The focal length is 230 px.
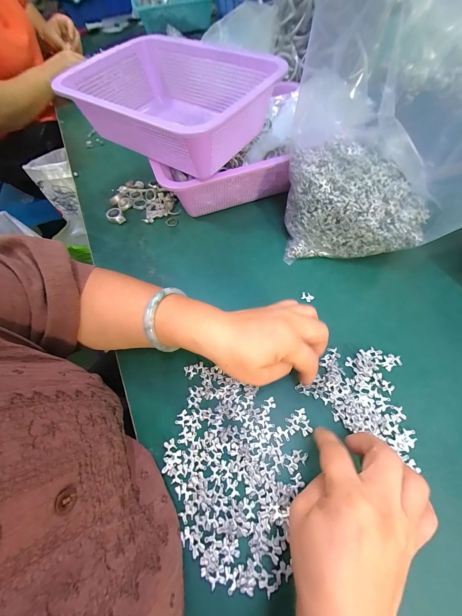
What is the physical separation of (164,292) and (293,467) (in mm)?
213

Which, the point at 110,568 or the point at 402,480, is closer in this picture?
the point at 110,568

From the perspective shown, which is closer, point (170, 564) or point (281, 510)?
point (170, 564)

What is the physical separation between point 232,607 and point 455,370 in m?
0.310

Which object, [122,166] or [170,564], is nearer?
[170,564]

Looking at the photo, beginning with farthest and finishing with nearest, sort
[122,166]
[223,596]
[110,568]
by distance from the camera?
[122,166] → [223,596] → [110,568]

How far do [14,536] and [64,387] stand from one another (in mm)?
87

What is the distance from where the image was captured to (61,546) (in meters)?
0.137

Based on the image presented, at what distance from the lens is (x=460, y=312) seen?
0.289 meters

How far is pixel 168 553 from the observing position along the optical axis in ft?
0.568

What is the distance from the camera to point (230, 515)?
0.206 meters

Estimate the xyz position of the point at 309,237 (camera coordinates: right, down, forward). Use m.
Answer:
(0.108, -0.096, 0.315)

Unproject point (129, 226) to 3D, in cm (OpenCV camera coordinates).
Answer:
(-16.9, -13.5, 38.1)

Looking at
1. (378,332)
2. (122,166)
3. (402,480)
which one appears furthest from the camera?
(122,166)

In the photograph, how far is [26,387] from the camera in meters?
0.161

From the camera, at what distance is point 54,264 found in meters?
0.219

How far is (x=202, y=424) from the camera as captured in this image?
9.54 inches

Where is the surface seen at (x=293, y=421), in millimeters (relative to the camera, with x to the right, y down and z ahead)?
(65, 118, 239)

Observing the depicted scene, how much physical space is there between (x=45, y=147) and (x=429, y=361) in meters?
1.015

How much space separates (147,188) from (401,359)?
46.7 cm

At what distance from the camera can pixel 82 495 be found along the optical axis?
0.508 ft

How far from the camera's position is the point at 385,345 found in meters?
0.271

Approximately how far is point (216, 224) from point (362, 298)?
246 millimetres
